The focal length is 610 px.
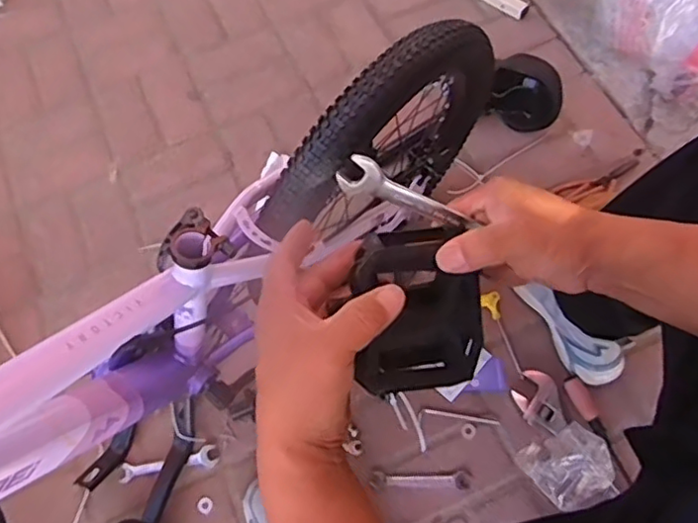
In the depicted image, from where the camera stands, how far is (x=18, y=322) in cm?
103.6

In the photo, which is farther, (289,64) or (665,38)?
(289,64)

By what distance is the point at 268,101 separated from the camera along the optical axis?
3.909 feet

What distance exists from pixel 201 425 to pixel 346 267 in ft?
1.963

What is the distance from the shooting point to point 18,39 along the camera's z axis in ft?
4.244

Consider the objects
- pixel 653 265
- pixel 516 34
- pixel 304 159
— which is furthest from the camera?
pixel 516 34

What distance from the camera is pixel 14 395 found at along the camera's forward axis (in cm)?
45.3

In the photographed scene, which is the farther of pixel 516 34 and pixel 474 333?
pixel 516 34

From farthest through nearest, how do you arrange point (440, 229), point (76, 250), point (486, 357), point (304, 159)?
point (76, 250) > point (486, 357) > point (304, 159) > point (440, 229)

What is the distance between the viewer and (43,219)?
1.142m

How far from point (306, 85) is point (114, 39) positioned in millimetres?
424

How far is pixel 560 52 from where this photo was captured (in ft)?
3.958

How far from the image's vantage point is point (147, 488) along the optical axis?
933 millimetres

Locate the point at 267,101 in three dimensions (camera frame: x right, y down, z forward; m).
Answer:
(-0.158, -0.313, 1.192)

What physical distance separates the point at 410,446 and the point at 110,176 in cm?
74.8

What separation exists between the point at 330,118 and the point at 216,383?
0.344 meters

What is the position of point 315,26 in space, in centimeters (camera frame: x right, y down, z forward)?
(-7.0, -49.2, 127.5)

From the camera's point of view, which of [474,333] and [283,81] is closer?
[474,333]

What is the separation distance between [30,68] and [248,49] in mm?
450

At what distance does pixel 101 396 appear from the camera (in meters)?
0.591

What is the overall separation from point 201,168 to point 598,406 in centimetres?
79.7

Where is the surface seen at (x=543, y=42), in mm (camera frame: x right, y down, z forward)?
(388, -440, 1225)

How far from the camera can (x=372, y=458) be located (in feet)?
3.023
